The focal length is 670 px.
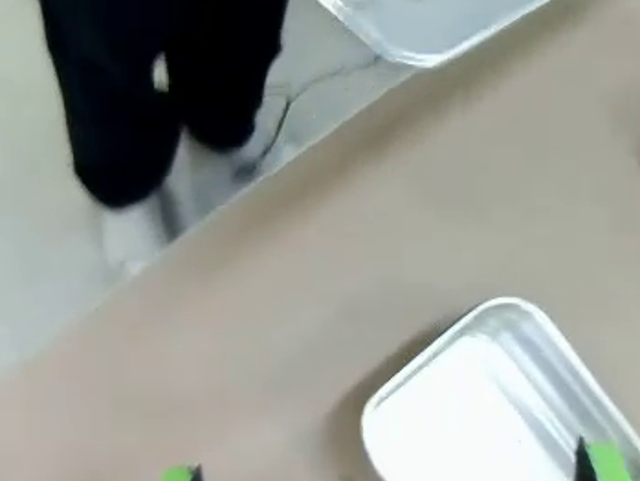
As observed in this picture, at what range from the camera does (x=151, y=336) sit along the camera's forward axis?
1.237 feet

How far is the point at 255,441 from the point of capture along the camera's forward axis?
36.7 cm

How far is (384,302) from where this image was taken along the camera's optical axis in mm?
408

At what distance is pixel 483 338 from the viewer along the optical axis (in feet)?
1.345

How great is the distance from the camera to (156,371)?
0.371 meters

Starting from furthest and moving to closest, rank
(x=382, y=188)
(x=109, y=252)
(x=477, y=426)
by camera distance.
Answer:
1. (x=109, y=252)
2. (x=382, y=188)
3. (x=477, y=426)

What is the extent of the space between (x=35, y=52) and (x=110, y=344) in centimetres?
129.2

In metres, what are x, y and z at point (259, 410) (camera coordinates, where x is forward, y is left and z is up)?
(0.373, 0.036, -0.097)

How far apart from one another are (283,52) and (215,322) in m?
1.220

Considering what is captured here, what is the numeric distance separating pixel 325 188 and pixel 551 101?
0.196 meters

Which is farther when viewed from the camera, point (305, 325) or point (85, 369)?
point (305, 325)

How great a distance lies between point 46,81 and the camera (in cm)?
140.8

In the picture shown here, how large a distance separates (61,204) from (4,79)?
0.358 meters

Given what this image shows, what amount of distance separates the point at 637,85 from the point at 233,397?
409 millimetres

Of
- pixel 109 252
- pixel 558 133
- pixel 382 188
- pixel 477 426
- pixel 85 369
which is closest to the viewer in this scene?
pixel 85 369

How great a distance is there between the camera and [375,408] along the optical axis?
1.252 feet

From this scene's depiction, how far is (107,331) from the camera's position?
0.373 metres

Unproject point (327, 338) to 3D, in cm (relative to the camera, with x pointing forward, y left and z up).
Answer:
(39.4, -0.4, -5.8)

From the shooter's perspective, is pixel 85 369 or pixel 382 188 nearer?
pixel 85 369

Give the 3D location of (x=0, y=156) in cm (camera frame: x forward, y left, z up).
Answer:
(133.6, 69.8, 18.6)

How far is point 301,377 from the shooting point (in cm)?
38.4

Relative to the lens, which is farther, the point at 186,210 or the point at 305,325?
the point at 186,210

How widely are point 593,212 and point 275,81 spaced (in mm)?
1117
